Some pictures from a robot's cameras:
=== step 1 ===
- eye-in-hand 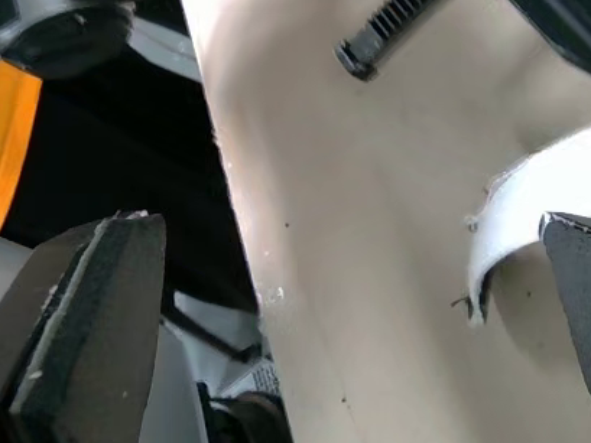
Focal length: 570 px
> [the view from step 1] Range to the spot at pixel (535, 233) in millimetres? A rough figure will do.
111mm.
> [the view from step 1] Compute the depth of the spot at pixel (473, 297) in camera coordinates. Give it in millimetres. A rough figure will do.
153mm.
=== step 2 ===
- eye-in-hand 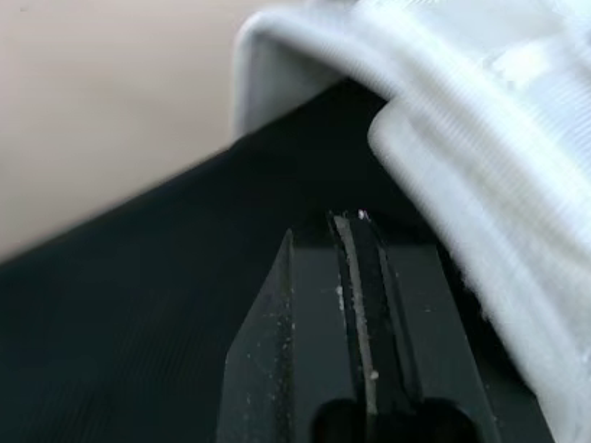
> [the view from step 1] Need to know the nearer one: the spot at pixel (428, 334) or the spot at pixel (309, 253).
The spot at pixel (428, 334).
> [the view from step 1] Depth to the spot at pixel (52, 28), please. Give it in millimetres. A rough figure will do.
257mm.
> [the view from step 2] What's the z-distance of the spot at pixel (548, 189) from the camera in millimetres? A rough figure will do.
70mm.
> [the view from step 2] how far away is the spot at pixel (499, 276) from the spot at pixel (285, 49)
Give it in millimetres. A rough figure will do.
63mm.
